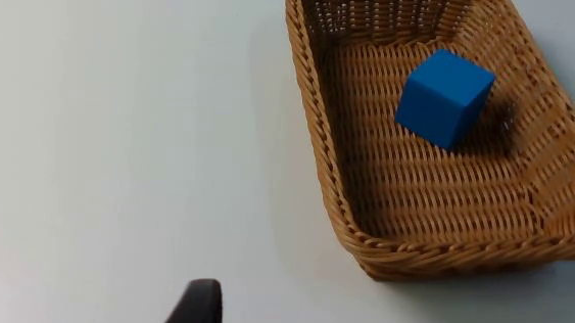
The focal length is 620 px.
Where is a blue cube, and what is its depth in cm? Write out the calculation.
Pixel: (443, 97)
Edges: (423, 137), (463, 57)
Size in pixels = sqrt((463 - 423)^2 + (137 - 57)^2) = 89 px
Physical size: about 7.2 cm
Depth = focal length * physical size / size in pixels = 620 * 7.2 / 89 = 50.2 cm
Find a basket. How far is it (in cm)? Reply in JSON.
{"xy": [314, 117], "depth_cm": 46.6}
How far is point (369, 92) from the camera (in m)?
0.56
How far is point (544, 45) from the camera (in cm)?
62.5
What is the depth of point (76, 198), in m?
0.48
